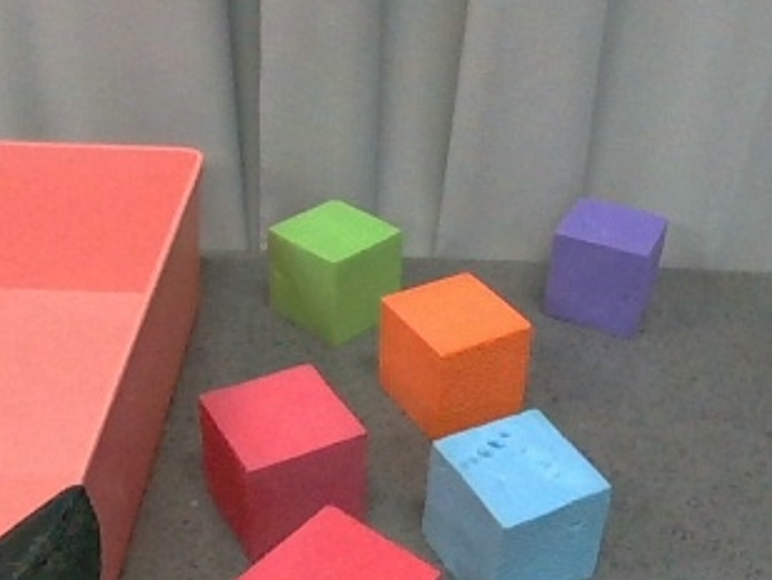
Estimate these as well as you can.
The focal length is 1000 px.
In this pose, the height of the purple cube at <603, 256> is 0.068 meters.
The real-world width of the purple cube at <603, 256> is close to 0.068 meters.
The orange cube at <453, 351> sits 0.516 meters from the camera.
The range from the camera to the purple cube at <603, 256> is 0.624 meters.
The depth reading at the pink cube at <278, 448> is 0.445 meters.
